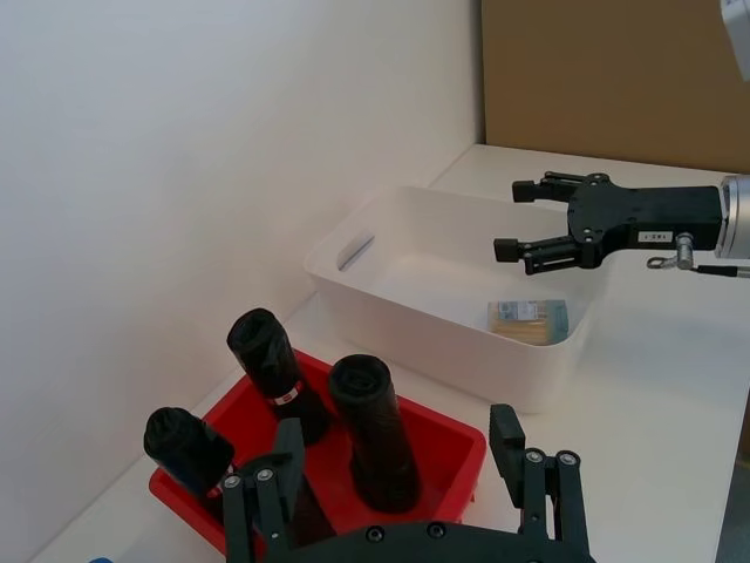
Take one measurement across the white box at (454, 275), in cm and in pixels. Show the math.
Actual size ≈ 21.7 cm
Edge pixels: (417, 370), (486, 198)
Size in pixels = √((486 - 417)² + (370 - 198)²) = 185 px
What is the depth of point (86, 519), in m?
0.46
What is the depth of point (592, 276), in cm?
52.0
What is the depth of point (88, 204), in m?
0.39
